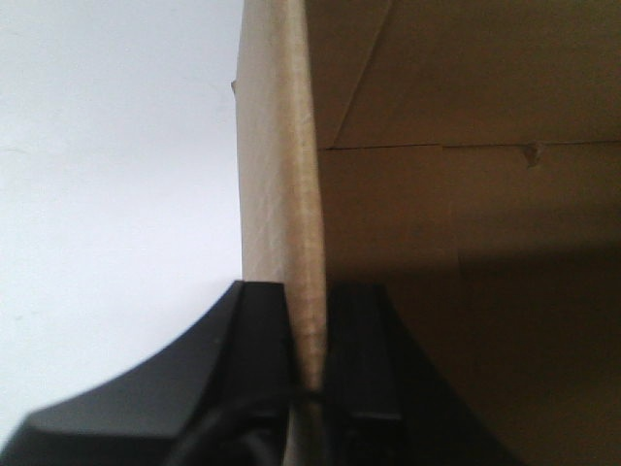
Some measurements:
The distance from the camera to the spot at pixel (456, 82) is 295 millimeters.
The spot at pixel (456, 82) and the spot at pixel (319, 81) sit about 93 millimeters from each other.
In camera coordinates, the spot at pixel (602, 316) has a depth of 356 millimeters.
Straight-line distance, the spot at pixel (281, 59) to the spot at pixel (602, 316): 353 millimeters.
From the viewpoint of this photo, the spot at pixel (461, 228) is 363 millimeters away.
